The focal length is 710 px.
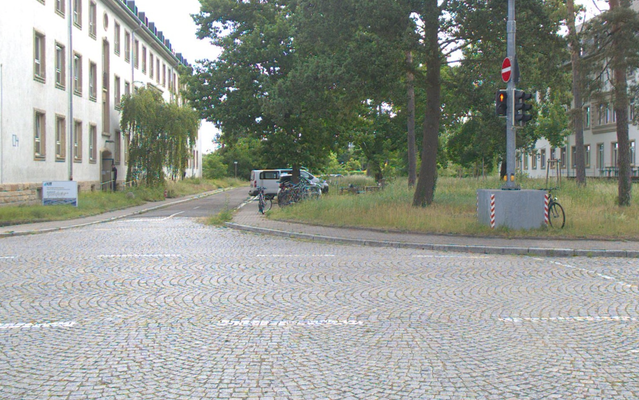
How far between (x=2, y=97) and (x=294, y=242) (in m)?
17.7

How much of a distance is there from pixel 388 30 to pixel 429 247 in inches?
407

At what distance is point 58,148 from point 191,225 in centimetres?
1613

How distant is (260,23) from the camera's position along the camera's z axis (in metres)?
35.9

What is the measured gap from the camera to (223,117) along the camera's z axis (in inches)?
1413

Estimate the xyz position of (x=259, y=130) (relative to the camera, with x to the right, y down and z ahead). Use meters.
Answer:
(-3.25, -3.59, 38.66)

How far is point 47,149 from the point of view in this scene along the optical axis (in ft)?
112

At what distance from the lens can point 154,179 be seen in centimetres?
4724

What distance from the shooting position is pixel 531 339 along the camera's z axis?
6633 mm

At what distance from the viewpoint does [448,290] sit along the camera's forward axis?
935 centimetres

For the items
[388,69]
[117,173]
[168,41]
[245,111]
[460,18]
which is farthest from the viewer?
[168,41]

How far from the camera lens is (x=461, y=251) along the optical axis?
15241 mm

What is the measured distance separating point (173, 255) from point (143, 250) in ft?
5.58

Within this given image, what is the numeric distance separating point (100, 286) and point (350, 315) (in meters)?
3.97

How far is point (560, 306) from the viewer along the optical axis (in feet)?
26.9

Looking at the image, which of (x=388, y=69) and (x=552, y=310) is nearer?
(x=552, y=310)

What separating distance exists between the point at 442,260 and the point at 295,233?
671 cm

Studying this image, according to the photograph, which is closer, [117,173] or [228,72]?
[228,72]

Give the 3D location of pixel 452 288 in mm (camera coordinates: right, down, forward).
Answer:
(1789, 1136, 9532)

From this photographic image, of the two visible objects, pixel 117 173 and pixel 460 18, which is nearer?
pixel 460 18

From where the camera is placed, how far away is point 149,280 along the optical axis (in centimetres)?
1042

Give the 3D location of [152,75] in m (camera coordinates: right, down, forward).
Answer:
(-14.09, -10.02, 60.15)

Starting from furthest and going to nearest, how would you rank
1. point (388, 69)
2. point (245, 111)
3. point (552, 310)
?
point (245, 111)
point (388, 69)
point (552, 310)
